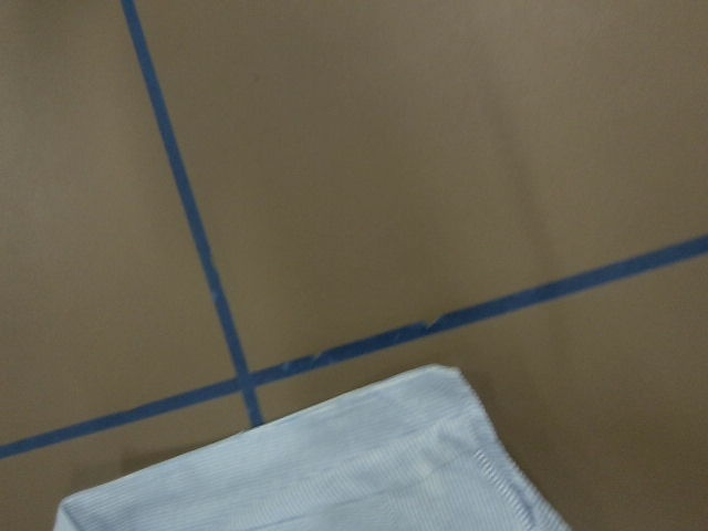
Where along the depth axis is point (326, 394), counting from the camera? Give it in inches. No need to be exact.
Approximately 13in.
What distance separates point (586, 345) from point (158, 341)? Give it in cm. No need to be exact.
About 28cm apart.
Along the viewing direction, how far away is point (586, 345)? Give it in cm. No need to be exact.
The camera is 29cm from point (586, 345).
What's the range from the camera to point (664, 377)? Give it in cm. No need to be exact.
Around 29cm.
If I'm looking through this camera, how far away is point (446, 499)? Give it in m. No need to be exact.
Maybe 0.30m.
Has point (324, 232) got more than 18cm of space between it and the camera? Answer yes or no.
Yes.
